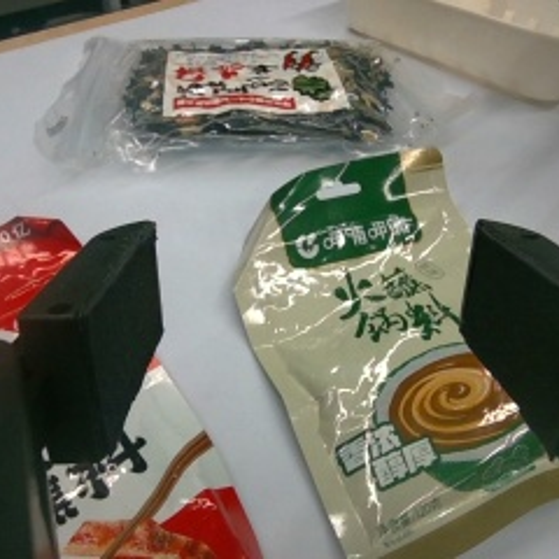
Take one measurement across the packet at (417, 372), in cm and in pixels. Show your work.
True span ≈ 17.0 cm
Edges: (317, 170), (496, 529)
Span in pixels = √((496 − 317)² + (529 − 170)²) = 401 px
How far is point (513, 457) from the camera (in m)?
0.176
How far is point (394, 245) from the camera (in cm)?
25.5
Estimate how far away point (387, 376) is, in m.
0.198
